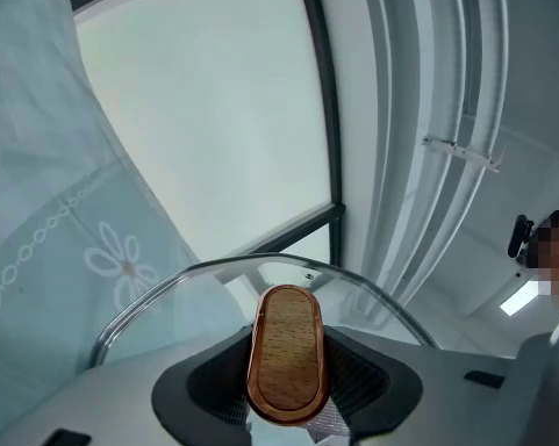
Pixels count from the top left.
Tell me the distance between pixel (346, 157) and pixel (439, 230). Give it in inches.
32.0
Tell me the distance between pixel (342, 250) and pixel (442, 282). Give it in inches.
83.2
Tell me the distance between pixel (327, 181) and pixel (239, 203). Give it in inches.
27.3
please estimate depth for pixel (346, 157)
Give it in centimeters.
115.3
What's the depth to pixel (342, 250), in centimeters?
174.6
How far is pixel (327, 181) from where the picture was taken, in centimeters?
132.5
